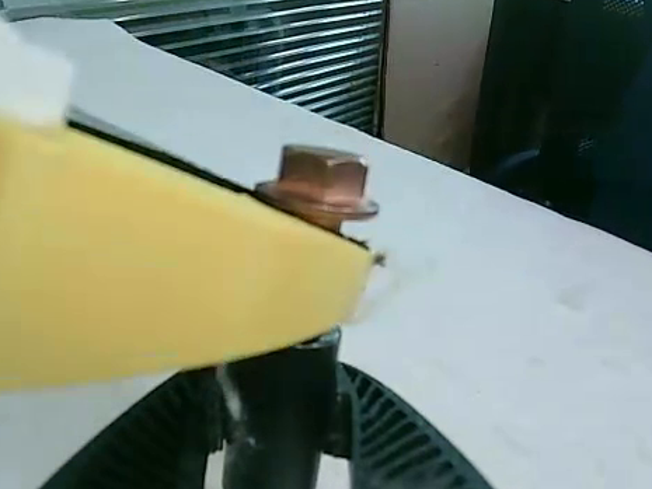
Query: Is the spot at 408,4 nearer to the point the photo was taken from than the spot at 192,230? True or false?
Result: false
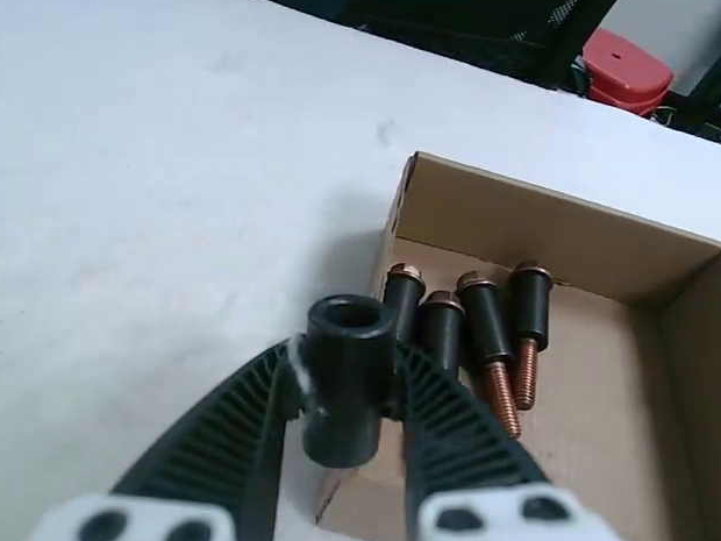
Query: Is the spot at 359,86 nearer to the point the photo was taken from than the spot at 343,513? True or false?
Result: false
